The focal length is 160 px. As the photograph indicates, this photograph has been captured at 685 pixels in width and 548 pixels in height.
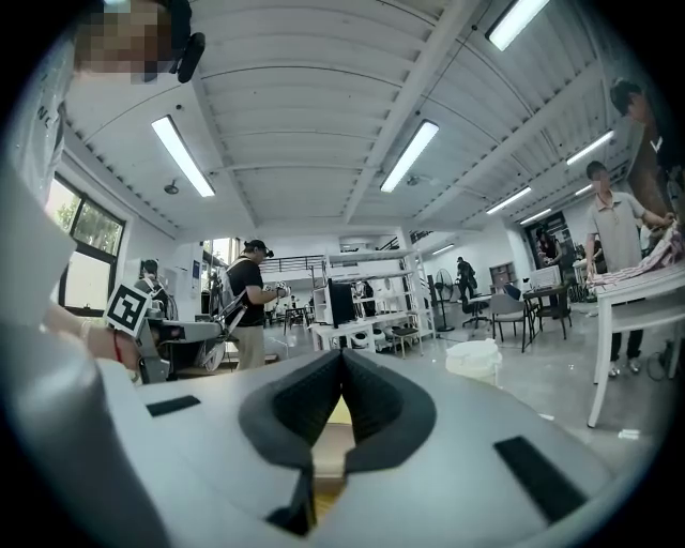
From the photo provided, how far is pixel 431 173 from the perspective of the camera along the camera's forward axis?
2.336 meters

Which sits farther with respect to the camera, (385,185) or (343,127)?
(385,185)

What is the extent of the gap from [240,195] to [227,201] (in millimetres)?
458

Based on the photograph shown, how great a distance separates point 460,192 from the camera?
254.0 cm

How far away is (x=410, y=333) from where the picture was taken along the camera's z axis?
7.226ft

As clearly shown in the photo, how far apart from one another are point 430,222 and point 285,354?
4674 millimetres

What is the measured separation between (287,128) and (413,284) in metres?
3.479

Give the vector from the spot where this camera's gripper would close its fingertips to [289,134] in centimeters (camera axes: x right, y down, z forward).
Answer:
(-59.2, -161.8, 135.4)

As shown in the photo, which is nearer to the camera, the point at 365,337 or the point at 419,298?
the point at 365,337

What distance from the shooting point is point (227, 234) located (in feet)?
9.418

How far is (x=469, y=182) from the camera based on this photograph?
7.410 ft

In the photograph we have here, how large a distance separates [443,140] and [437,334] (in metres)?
3.385

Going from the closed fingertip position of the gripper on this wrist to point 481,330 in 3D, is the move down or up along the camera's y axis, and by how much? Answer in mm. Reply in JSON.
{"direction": "down", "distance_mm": 1049}

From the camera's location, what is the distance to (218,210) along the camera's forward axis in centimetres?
244.2

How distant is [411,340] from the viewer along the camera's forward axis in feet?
8.575

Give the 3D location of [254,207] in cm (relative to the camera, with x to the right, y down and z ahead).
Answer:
(-162.9, -120.0, 266.0)

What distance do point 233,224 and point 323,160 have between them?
2263 millimetres

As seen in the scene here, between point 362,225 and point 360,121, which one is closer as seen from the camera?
point 360,121

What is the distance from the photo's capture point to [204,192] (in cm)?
154.2

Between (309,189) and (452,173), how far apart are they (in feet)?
8.345

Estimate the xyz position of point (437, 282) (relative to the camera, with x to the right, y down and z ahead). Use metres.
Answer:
(2.218, 0.237, 3.458)

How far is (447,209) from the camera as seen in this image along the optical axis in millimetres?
3460

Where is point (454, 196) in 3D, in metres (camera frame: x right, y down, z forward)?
(2.250, -1.519, 2.695)

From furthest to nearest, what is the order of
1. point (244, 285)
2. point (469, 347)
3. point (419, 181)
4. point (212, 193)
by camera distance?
point (419, 181), point (212, 193), point (244, 285), point (469, 347)

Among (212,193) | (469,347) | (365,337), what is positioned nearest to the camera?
(469,347)

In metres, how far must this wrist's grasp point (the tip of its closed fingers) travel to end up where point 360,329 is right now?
1.589

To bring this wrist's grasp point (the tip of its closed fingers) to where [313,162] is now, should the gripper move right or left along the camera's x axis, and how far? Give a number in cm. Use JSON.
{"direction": "left", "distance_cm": 39.0}
